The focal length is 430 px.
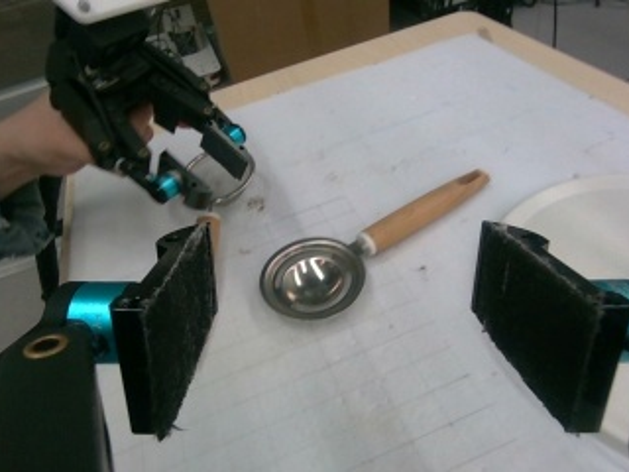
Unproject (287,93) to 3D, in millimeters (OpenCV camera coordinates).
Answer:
(-32, -169, 505)

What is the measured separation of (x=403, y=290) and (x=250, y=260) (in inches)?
4.66

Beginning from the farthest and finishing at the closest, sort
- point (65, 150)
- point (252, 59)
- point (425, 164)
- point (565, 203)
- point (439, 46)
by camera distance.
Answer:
1. point (252, 59)
2. point (439, 46)
3. point (425, 164)
4. point (565, 203)
5. point (65, 150)

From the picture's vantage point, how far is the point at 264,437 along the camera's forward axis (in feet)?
0.788

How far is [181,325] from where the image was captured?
85 mm

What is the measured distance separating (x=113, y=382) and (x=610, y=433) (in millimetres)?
284

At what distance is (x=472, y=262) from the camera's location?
0.991 feet

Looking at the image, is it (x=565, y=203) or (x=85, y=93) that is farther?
(x=565, y=203)

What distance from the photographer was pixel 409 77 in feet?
1.607

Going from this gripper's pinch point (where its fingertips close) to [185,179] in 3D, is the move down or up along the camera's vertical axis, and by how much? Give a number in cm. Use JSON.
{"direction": "up", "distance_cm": 4.1}

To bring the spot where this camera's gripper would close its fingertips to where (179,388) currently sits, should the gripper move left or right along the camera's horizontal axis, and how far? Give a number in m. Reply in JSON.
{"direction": "left", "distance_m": 0.032}

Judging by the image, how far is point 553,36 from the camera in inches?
71.42

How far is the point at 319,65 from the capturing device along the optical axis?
575 millimetres

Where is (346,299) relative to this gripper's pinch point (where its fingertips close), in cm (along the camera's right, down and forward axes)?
(1.6, 3.5, 16.8)

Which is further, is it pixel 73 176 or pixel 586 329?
pixel 73 176

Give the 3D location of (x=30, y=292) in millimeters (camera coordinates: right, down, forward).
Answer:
(-847, 167, 1238)

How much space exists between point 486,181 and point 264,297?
19.9cm

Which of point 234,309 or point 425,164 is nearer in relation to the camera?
point 234,309

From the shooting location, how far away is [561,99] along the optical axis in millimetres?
419

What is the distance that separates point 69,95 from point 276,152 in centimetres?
20.2

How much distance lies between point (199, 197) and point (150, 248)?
11.7 cm

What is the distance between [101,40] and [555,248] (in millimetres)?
316

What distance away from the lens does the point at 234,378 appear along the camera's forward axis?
26.7 centimetres

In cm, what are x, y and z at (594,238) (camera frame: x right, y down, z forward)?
(18.6, 0.2, 28.8)

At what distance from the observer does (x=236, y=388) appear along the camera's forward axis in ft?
0.861

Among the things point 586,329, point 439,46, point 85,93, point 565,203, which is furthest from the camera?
point 439,46

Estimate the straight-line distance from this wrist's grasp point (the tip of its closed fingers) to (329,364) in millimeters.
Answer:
169
